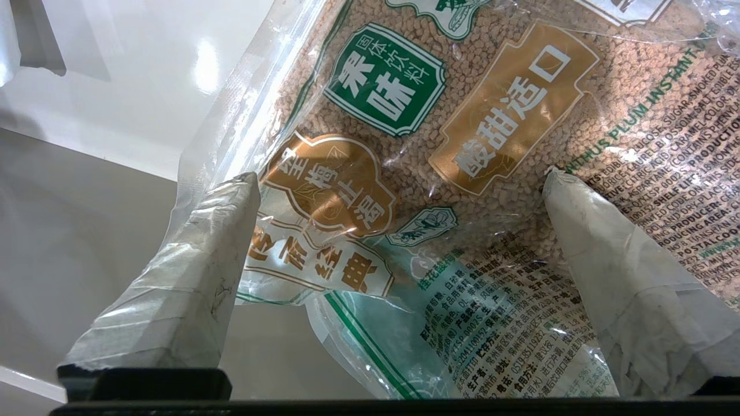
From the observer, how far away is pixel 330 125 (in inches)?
5.10

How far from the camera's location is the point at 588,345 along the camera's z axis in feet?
0.487

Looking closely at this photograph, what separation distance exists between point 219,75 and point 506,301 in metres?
0.190

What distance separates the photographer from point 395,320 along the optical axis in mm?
146

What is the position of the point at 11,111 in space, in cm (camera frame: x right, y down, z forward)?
(-27.2, -7.1, 27.6)

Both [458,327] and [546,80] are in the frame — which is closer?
[546,80]

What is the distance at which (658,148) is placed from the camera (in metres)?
0.103

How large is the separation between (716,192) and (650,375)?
64 millimetres

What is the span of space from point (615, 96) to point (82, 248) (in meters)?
0.275

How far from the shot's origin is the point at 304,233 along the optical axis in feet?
0.488

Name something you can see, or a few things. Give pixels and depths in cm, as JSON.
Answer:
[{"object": "food packet", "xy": [439, 156], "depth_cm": 12.3}]

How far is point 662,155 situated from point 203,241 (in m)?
0.124

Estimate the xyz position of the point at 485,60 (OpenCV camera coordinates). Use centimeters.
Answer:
(3.4, -4.4, 11.1)

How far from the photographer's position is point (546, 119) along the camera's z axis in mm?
109

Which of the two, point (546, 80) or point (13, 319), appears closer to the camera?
point (546, 80)

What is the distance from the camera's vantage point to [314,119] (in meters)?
0.132

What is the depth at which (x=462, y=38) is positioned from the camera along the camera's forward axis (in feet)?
0.366

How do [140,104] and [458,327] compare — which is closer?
[458,327]
